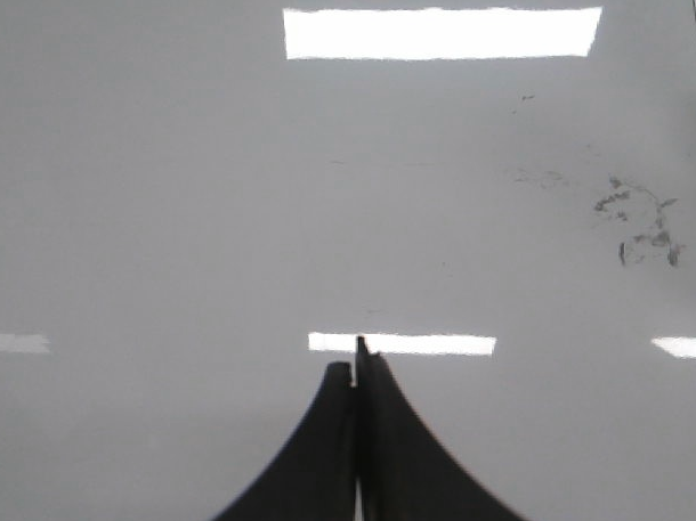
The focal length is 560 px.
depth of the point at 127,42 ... 382 mm
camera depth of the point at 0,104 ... 375 mm
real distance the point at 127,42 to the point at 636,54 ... 344 mm
